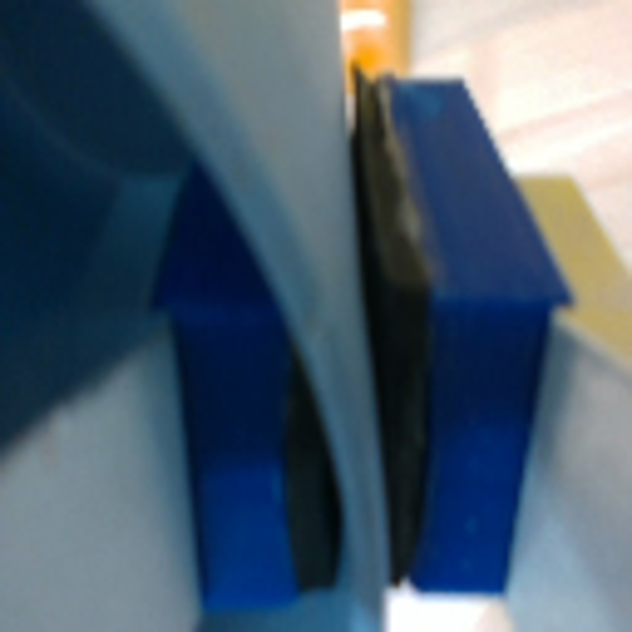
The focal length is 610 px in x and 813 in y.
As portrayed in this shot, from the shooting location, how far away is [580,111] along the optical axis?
0.32m

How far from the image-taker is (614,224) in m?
0.34

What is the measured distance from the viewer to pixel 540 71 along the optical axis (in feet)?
1.01

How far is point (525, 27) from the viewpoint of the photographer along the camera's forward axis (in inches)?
11.88

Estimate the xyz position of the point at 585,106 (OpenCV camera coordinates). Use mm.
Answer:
(138, -80, 317)

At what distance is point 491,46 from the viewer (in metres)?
0.30

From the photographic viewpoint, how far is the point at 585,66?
309mm

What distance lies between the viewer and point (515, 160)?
0.32 metres

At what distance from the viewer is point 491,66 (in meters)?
0.31

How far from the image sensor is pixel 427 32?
30.1 centimetres

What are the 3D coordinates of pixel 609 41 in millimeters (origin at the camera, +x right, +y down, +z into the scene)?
(145, -101, 305)
